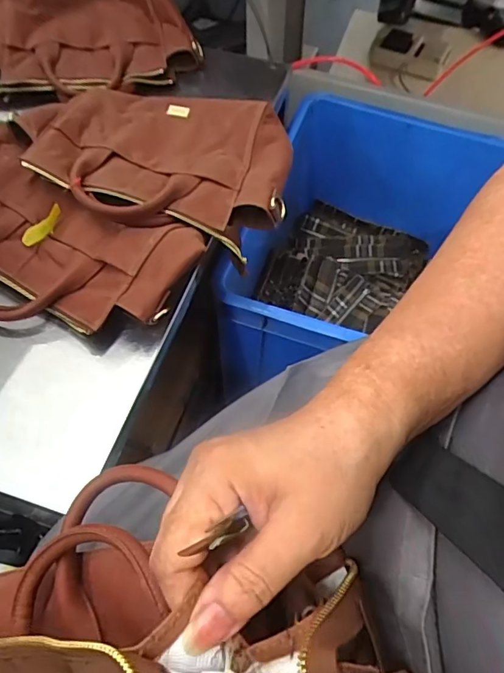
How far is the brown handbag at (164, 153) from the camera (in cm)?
56.3
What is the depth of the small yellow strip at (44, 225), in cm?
50.8
